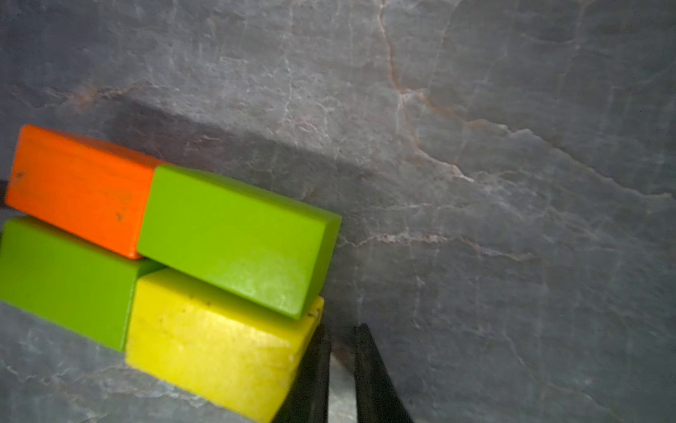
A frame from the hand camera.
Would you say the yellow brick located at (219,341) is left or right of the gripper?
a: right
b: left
b
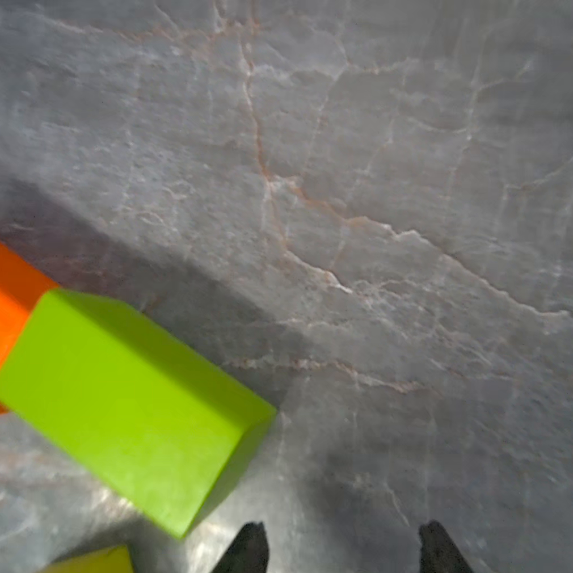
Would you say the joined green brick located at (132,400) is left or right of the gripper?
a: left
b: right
a
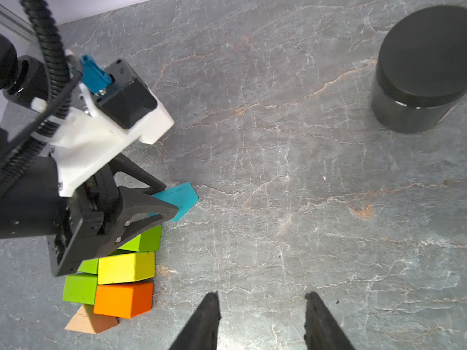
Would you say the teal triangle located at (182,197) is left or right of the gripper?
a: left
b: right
a
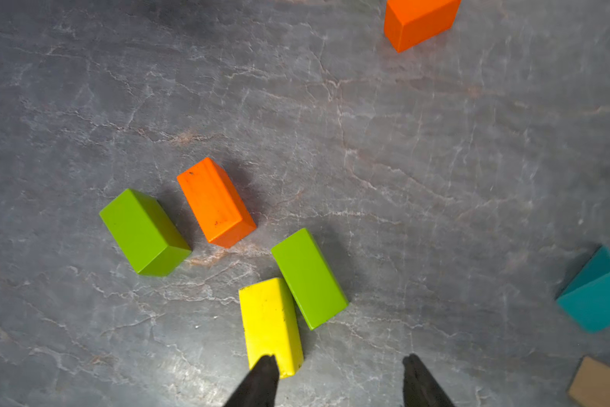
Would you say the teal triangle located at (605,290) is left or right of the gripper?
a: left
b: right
b
